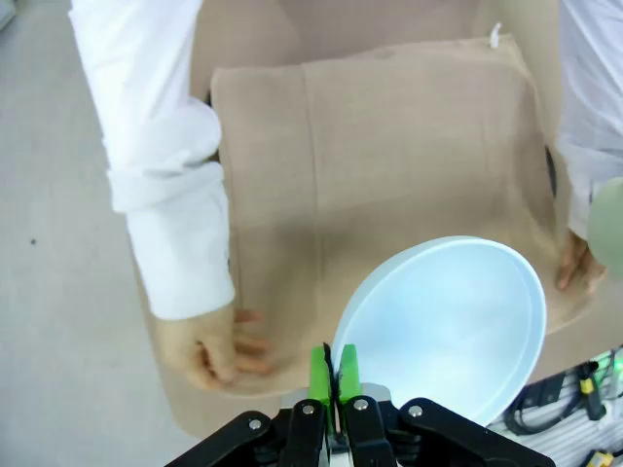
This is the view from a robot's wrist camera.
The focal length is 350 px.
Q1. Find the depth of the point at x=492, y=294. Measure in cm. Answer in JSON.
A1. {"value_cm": 15.9}

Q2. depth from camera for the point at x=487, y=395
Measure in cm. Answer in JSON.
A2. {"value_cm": 17.1}

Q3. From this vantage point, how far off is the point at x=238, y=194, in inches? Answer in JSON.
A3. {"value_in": 14.9}

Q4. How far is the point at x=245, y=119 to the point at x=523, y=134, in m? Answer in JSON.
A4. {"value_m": 0.374}

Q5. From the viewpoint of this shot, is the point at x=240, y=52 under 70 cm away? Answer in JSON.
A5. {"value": true}

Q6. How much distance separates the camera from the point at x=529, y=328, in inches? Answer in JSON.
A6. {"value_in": 6.4}

